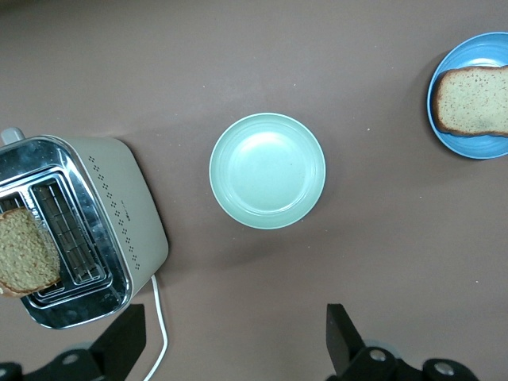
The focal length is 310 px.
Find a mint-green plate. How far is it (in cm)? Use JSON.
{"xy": [267, 160], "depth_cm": 54.0}
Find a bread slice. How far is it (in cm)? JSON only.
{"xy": [470, 98], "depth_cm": 49.2}
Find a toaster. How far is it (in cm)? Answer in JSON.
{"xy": [82, 186], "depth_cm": 37.6}
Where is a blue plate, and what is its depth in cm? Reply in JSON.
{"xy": [486, 49], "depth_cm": 50.2}
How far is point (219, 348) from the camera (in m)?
0.61
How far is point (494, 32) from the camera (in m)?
0.48
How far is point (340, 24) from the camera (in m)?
0.51
